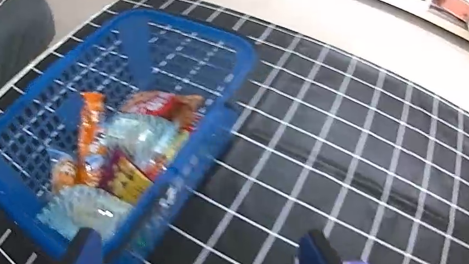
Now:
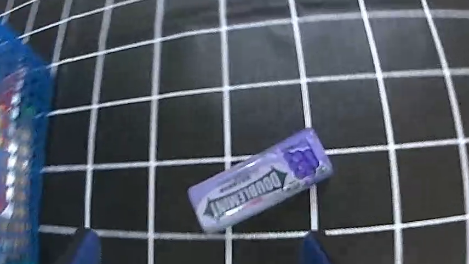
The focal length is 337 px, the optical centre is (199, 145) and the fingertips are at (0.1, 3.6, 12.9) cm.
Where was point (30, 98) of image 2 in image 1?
[205, 140]
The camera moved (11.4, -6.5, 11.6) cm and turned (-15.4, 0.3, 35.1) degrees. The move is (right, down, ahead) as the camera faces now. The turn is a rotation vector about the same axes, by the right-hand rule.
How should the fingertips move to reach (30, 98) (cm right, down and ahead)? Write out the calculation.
Match in image 1: (205, 140)
Lens distortion: too large to triangulate
Depth ≈ 24.3 cm
Right of the camera ≈ -13.5 cm
Down from the camera ≈ -3.7 cm
Offset = (right, down, depth) - fingertips = (-13.5, -3.7, 24.3) - (0.1, 3.6, 12.9) = (-13.6, -7.3, 11.4) cm
Between the fingers? no
